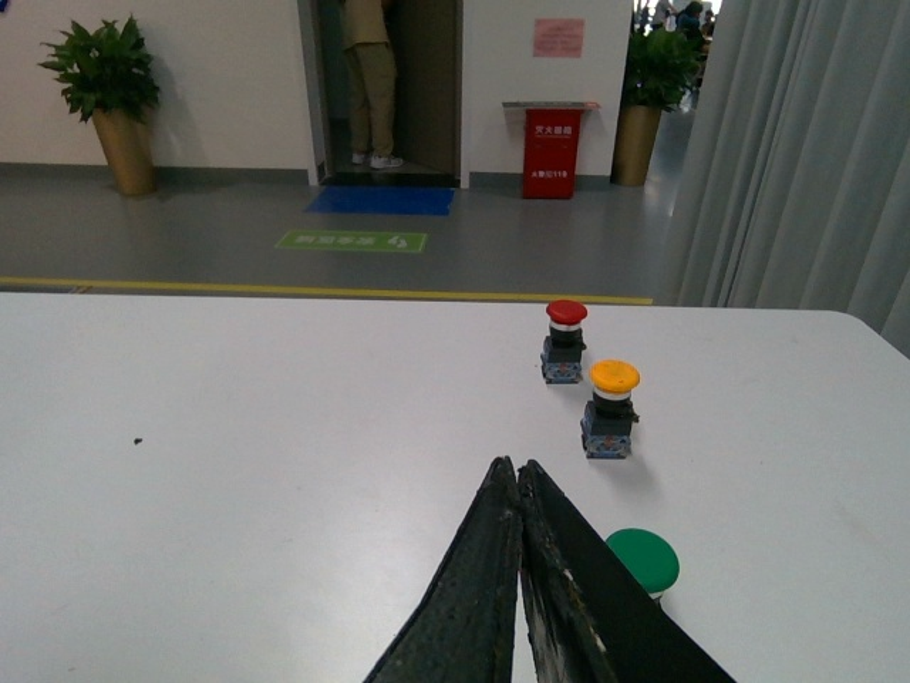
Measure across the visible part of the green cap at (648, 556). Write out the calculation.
Real size ≈ 3.6 cm
Endpoints: (624, 528), (672, 585)
Size in pixels = √((672 − 624)² + (585 − 528)²) = 75 px
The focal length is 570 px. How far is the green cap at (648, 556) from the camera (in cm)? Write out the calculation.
Depth = focal length × real size ÷ size in pixels = 570 × 3.6 ÷ 75 = 27.4 cm
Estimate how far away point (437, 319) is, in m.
0.65
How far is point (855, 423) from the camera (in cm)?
49.9
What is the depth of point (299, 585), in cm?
35.2
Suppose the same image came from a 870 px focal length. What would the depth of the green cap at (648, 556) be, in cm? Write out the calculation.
Depth = focal length × real size ÷ size in pixels = 870 × 3.6 ÷ 75 = 41.8 cm
